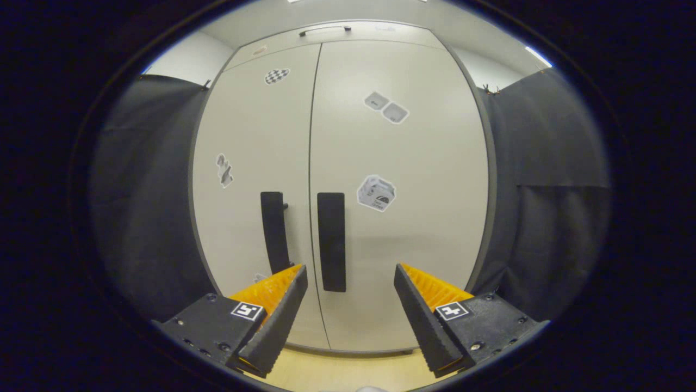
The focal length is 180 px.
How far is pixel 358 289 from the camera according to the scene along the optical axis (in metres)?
0.255

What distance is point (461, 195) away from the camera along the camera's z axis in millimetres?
205

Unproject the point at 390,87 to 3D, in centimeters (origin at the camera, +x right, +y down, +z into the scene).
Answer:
(6.8, -20.3, 19.0)

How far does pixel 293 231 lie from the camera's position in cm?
24.9

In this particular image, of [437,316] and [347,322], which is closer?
[437,316]

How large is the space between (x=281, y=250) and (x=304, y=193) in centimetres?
9.2

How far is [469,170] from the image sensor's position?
0.644 ft

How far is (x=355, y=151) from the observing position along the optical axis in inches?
8.51

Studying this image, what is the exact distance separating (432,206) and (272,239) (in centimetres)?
21.5

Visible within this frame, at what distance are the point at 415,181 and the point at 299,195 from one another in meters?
0.154

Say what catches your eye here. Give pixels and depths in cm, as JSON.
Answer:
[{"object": "cabinet", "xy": [348, 164], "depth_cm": 22.0}]

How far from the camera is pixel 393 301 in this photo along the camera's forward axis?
25.1 centimetres

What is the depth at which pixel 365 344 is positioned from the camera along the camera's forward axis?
28.8 centimetres

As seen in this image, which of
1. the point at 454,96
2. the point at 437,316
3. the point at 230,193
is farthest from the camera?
the point at 230,193

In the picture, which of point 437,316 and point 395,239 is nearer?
point 437,316

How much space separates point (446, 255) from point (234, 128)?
40.8cm

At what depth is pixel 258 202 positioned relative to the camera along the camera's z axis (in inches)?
9.72

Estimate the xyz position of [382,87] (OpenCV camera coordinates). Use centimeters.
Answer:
(5.6, -20.1, 19.2)
